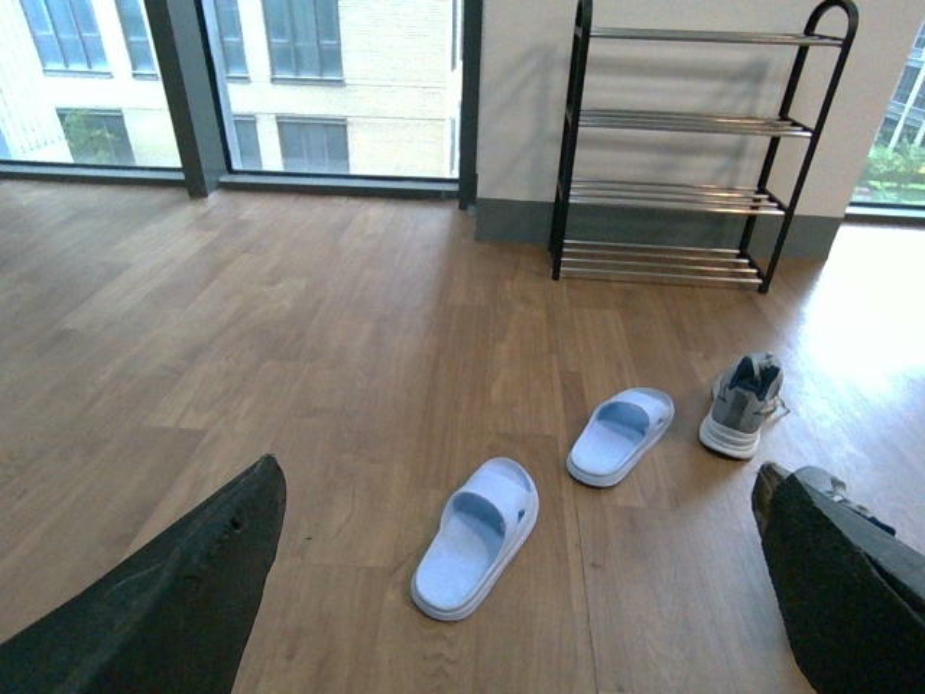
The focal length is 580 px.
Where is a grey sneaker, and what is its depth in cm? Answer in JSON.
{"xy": [746, 389], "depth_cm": 81.5}
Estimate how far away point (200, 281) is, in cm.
131.1
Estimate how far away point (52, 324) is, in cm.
113.8
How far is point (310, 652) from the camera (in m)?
0.588
